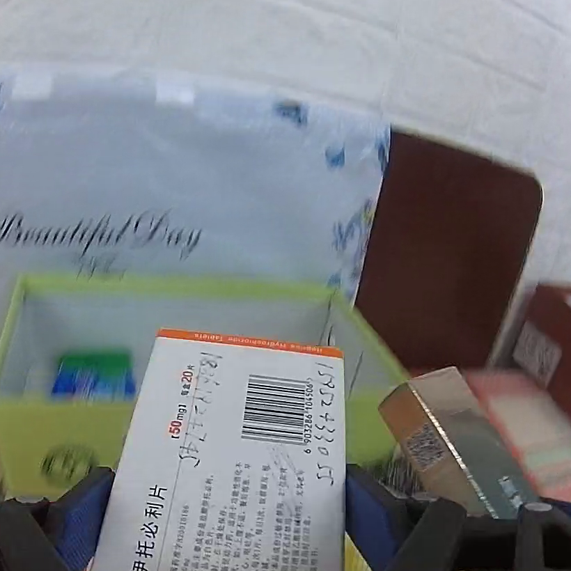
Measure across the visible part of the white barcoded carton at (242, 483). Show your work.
True span ≈ 6.1 cm
Opposite edges: (115, 480), (343, 486)
Apparent span = √((343 − 115)² + (486 − 480)²) = 228 px
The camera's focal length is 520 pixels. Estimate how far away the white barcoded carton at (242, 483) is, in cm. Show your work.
Distance = focal length × true span ÷ apparent span = 520 × 6.1 ÷ 228 = 13.9 cm
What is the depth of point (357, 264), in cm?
46.1
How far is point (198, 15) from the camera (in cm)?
34.1
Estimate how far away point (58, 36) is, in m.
0.328
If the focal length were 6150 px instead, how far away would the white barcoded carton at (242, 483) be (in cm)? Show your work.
Distance = focal length × true span ÷ apparent span = 6150 × 6.1 ÷ 228 = 164.5 cm
